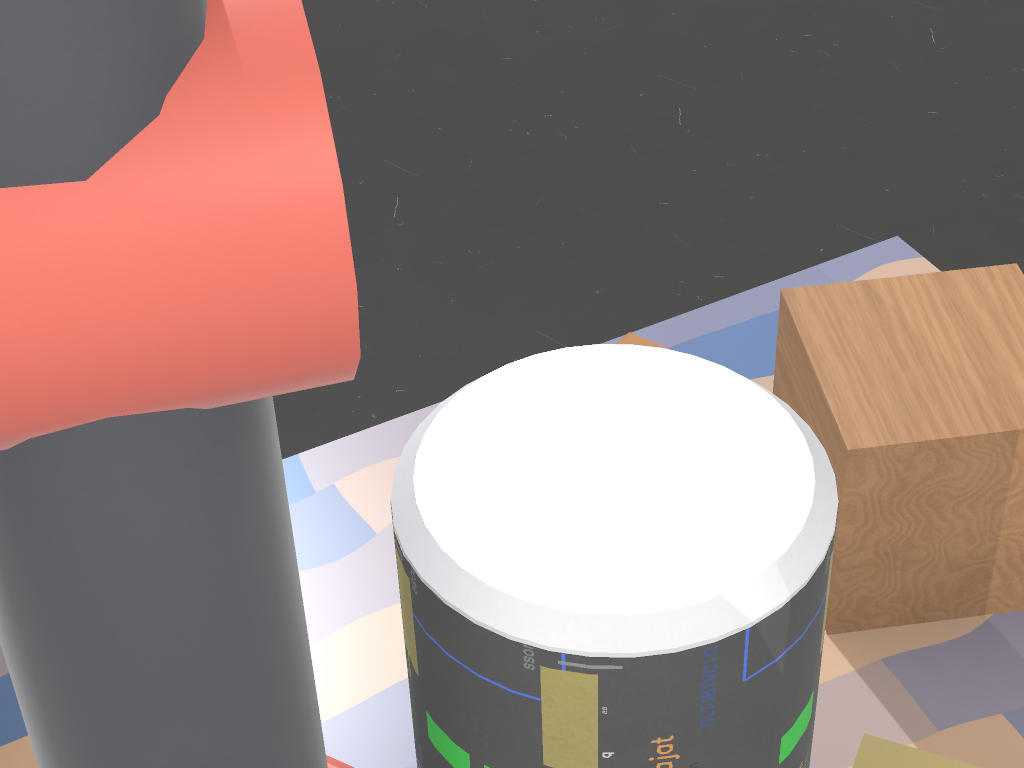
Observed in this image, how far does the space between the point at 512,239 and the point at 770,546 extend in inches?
67.73

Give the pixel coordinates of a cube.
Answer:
[915,438]

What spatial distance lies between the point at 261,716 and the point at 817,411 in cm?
17.3

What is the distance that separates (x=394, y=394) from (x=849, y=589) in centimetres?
140.7

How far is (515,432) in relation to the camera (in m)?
0.32

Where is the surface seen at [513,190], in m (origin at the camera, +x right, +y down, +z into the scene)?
(0.002, -0.216, 2.075)

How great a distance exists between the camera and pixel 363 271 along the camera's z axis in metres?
1.97

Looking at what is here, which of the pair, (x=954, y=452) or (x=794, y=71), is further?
(x=794, y=71)

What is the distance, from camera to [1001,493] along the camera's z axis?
403 mm

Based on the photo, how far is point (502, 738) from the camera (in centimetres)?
30.2

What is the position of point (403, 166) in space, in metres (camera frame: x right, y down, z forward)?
(-0.123, -0.247, 2.119)

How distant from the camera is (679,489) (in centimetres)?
30.3

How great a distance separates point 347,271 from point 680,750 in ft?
0.38

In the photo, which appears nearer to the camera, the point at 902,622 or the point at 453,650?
the point at 453,650

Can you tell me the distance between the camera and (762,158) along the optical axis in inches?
83.01

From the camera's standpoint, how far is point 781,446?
12.20 inches

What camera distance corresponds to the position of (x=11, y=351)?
0.700 ft

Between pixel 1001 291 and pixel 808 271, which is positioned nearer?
pixel 1001 291
